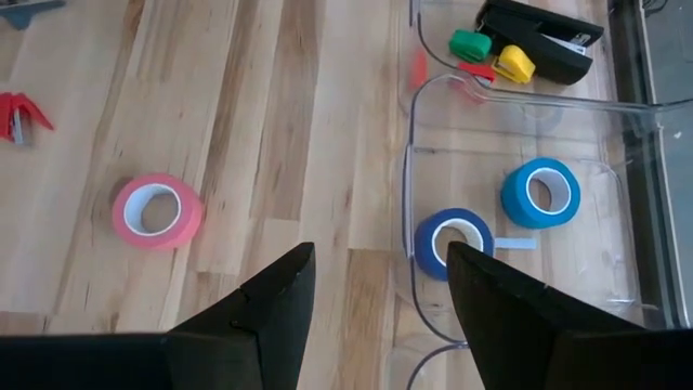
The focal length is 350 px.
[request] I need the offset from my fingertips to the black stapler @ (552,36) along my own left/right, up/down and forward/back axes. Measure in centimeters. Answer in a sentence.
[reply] My fingers reach the black stapler @ (552,36) once I move 19.6 centimetres to the right, 8.3 centimetres up and 29.7 centimetres forward.
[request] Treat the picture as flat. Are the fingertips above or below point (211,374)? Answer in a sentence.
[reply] In the picture, the fingertips are above point (211,374).
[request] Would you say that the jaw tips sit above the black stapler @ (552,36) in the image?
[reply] No.
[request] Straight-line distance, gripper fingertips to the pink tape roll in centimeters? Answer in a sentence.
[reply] Distance from the claw tips to the pink tape roll is estimated at 24.5 centimetres.
